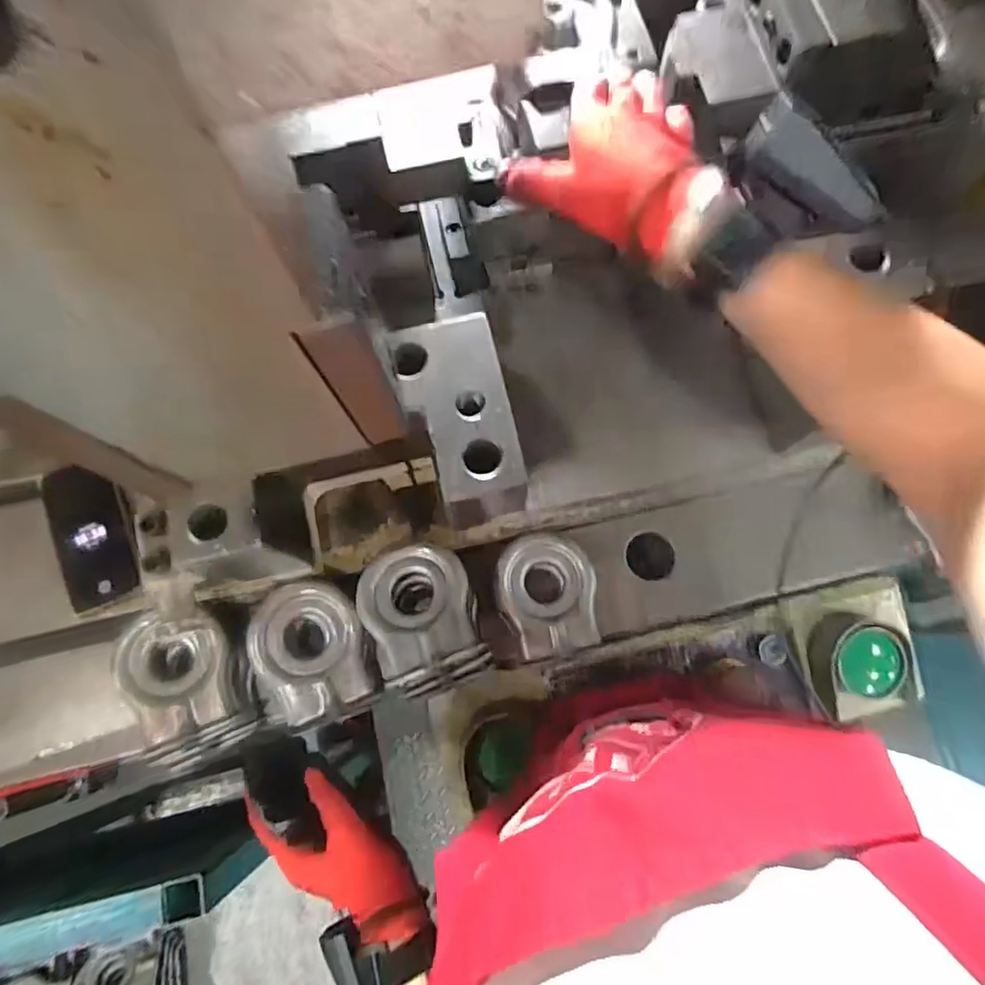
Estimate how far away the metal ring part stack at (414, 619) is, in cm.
52.3
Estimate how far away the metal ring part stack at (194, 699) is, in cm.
53.2
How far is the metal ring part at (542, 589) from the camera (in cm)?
55.2
